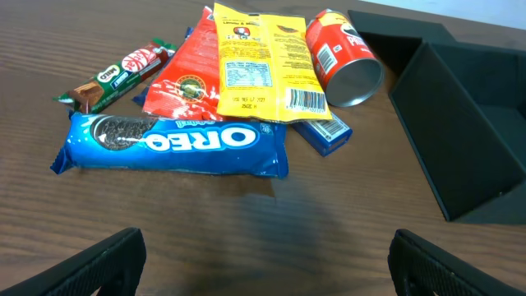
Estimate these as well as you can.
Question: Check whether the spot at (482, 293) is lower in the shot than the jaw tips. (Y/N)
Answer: Y

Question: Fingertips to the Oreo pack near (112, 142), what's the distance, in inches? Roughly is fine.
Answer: 6 inches

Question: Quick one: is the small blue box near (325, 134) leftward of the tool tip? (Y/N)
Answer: N

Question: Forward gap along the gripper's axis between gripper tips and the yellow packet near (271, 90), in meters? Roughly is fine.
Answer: 0.17 meters

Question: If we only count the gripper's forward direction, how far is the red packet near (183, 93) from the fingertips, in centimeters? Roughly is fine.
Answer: 18 centimeters

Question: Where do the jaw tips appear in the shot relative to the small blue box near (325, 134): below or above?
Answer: below

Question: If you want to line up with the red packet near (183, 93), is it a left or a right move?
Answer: left

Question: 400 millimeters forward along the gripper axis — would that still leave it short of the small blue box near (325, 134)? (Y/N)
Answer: N

